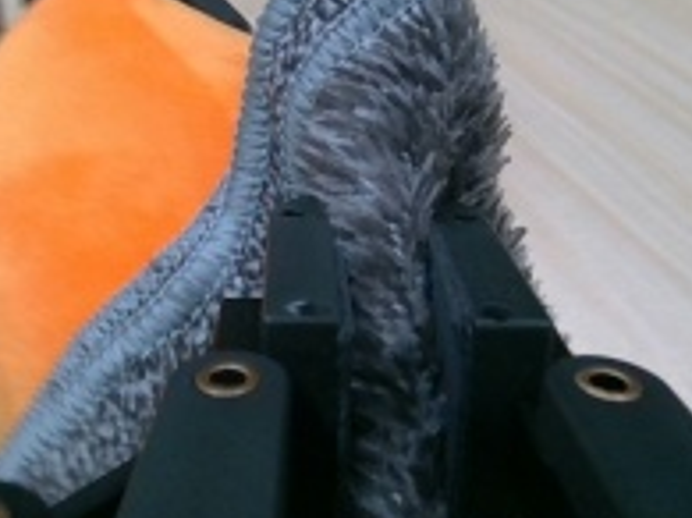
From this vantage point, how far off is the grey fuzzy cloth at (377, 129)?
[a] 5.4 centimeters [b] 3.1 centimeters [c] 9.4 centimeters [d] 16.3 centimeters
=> [c]
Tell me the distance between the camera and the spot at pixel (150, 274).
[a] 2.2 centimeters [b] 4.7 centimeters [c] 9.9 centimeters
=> [c]
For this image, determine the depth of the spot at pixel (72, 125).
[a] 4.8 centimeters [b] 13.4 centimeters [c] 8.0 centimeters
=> [b]
